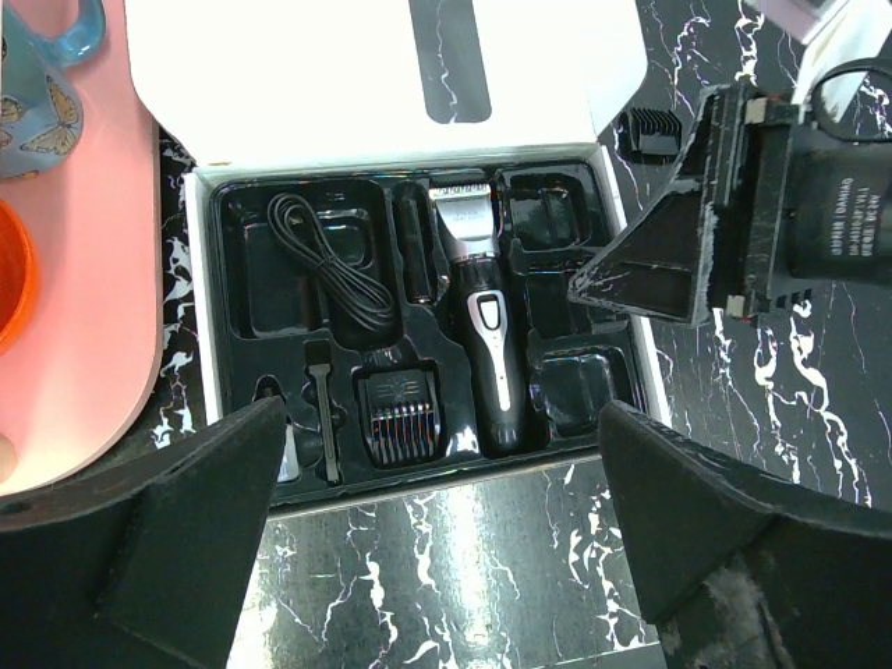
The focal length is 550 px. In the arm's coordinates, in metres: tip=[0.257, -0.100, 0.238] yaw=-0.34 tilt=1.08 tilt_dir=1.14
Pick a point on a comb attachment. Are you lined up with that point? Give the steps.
Comb attachment: pixel (402, 416)
Going straight down, the gripper lands at: (389, 431)
Offset right in the picture ≈ 0.007 m
Offset up in the picture ≈ 0.009 m
Picture right, in the arm's axes = (cos(yaw), sin(yaw)) = (cos(-0.34), sin(-0.34)) = (0.943, -0.333)
Picture up, in the arm's axes = (-sin(yaw), cos(yaw)) = (0.333, 0.943)
Move = offset right × picture right + offset up × picture up = 0.007 × (0.943, -0.333) + 0.009 × (0.333, 0.943) = (0.010, 0.006) m
Goal = tip + move = (0.257, -0.100) + (0.010, 0.006) = (0.267, -0.094) m
Distance to move = √(0.010² + 0.006²) = 0.012 m
Lined up (within 0.02 m)? 0.012 < 0.02, so yes
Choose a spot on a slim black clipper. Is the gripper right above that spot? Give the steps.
Slim black clipper: pixel (481, 335)
Going straight down, the gripper lands at: (389, 431)
Offset right in the picture ≈ 0.056 m
Offset up in the picture ≈ 0.061 m
Picture right, in the arm's axes = (cos(yaw), sin(yaw)) = (cos(-0.34), sin(-0.34)) = (0.943, -0.333)
Picture up, in the arm's axes = (-sin(yaw), cos(yaw)) = (0.333, 0.943)
Move = offset right × picture right + offset up × picture up = 0.056 × (0.943, -0.333) + 0.061 × (0.333, 0.943) = (0.073, 0.039) m
Goal = tip + move = (0.257, -0.100) + (0.073, 0.039) = (0.330, -0.061) m
Distance to move = √(0.073² + 0.039²) = 0.083 m
Lined up (within 0.02 m)? 0.083 ≥ 0.02, so no
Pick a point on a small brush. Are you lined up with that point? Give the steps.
Small brush: pixel (322, 425)
Going straight down, the gripper lands at: (389, 431)
Offset right in the picture ≈ -0.038 m
Offset up in the picture ≈ 0.002 m
Picture right, in the arm's axes = (cos(yaw), sin(yaw)) = (cos(-0.34), sin(-0.34)) = (0.943, -0.333)
Picture up, in the arm's axes = (-sin(yaw), cos(yaw)) = (0.333, 0.943)
Move = offset right × picture right + offset up × picture up = -0.038 × (0.943, -0.333) + 0.002 × (0.333, 0.943) = (-0.035, 0.015) m
Goal = tip + move = (0.257, -0.100) + (-0.035, 0.015) = (0.222, -0.085) m
Distance to move = √((-0.035)² + 0.015²) = 0.038 m
Lined up (within 0.02 m)? 0.038 ≥ 0.02, so no
